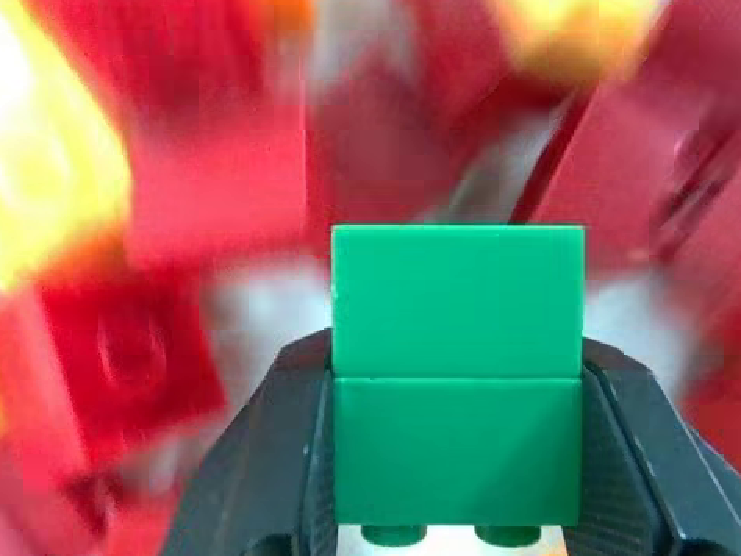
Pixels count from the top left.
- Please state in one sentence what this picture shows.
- The picture shows two stacked green toy bricks held between the dark jaws of a gripper, above a blurred assortment of mostly red pieces.
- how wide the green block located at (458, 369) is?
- 3.1 centimeters
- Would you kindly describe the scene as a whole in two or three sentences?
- A gripper with dark jaws holds two green toy bricks, one against the other, in the foreground. Behind them lie numerous out-of-focus red pieces, along with some yellow ones, over a pale background.
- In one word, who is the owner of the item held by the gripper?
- Indeterminable.
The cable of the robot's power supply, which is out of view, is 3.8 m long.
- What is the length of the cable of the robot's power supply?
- The cable is 3.8 m long.
